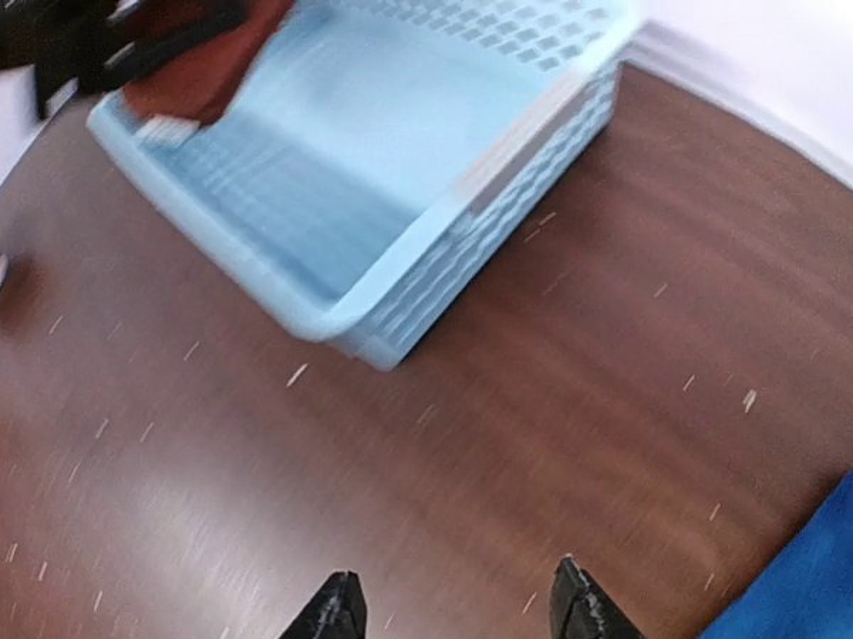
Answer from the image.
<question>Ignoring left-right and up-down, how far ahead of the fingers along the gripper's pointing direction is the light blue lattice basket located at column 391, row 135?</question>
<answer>Approximately 24.1cm.</answer>
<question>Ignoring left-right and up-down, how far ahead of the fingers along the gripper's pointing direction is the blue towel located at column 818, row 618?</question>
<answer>Approximately 0.8cm.</answer>
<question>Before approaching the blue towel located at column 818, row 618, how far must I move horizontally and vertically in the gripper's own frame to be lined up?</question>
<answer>13.6cm to the right / 5.8cm down.</answer>
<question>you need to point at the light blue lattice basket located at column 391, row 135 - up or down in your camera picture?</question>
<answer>Up.</answer>
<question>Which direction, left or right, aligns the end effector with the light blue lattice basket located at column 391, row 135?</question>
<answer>Left.</answer>
